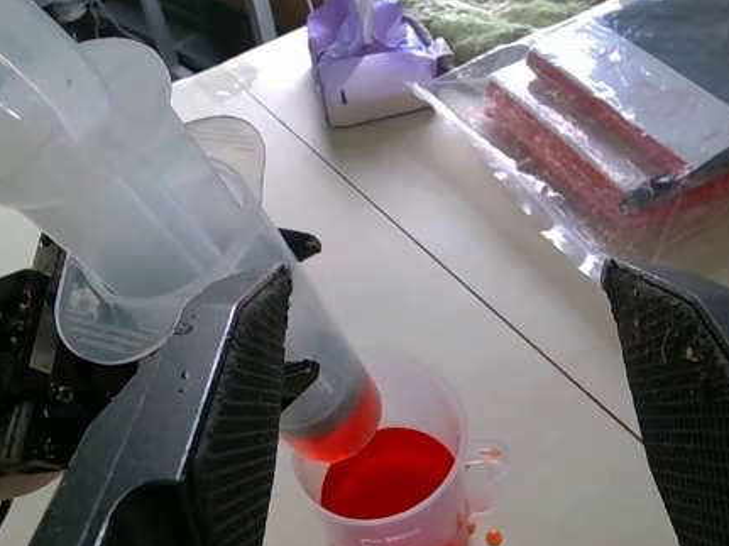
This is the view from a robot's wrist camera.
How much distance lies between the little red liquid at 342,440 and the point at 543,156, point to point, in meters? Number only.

0.295

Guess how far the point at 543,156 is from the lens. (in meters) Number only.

0.445

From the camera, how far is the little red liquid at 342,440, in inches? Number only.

8.5

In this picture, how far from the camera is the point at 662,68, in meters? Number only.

0.426

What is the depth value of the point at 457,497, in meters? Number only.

0.269

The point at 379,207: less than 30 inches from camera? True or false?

true

